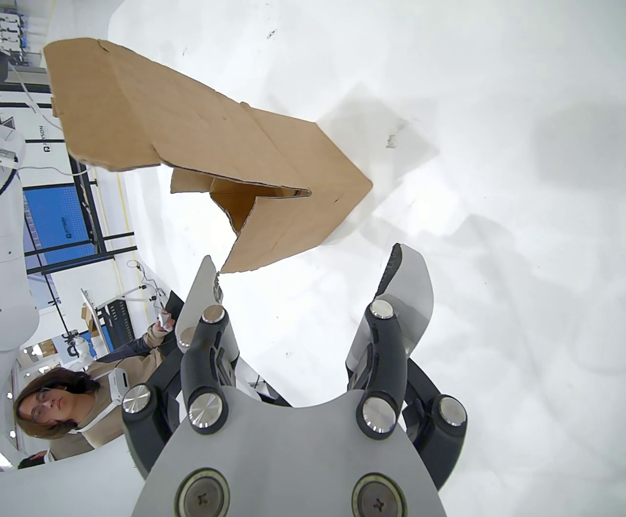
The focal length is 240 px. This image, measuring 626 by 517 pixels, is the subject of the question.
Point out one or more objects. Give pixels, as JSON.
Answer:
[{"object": "carton", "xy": [206, 151]}]

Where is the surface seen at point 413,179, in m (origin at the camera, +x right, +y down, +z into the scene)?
(0.083, -0.053, 0.159)

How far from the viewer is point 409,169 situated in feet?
0.523

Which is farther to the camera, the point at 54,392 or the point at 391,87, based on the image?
the point at 54,392

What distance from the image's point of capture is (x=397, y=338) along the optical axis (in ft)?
0.249

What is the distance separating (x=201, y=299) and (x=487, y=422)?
223 mm

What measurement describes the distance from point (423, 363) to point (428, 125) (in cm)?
18.0

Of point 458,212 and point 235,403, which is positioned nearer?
point 235,403

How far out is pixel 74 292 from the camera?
3165 millimetres

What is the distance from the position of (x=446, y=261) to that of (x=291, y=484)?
15.9cm

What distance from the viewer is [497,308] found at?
142mm

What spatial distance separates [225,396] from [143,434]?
0.087 ft

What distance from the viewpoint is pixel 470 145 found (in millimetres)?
132

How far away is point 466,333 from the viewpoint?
15.9cm

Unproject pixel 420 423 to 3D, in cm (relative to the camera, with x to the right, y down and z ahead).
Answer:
(4.0, 5.3, 7.0)

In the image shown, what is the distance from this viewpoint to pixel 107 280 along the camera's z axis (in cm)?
341.6

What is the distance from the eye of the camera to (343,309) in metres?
0.233

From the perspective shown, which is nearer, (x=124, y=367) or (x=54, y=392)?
(x=54, y=392)
